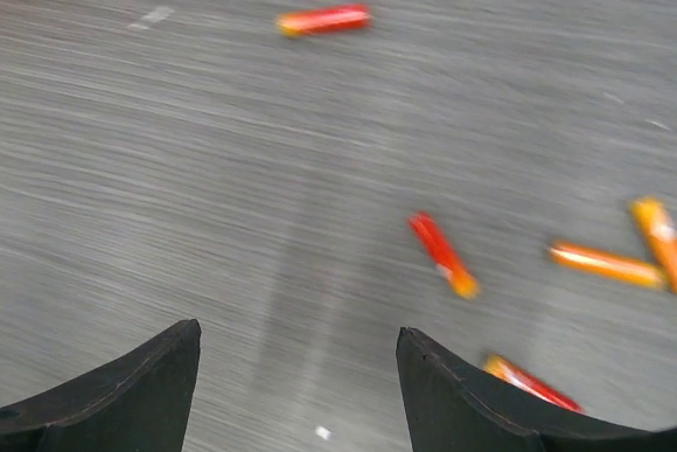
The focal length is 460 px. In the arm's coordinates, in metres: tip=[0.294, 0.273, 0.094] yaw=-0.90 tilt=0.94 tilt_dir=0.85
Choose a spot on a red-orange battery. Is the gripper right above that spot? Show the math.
Red-orange battery: pixel (312, 18)
Going straight down, the gripper lands at: (335, 323)
Gap right in the picture ≈ -0.010 m
Gap up in the picture ≈ 0.147 m
Picture right, in the arm's axes = (cos(yaw), sin(yaw)) = (cos(-0.90), sin(-0.90)) = (0.622, -0.783)
Picture up, in the arm's axes = (-sin(yaw), cos(yaw)) = (0.783, 0.622)
Move = gap right * picture right + gap up * picture up = -0.010 * (0.622, -0.783) + 0.147 * (0.783, 0.622) = (0.109, 0.099) m
Target = tip + move = (0.294, 0.273) + (0.109, 0.099) = (0.403, 0.372) m
Distance to move = sqrt(0.109^2 + 0.099^2) = 0.147 m
Lined up (within 0.02 m)? 0.147 >= 0.02, so no
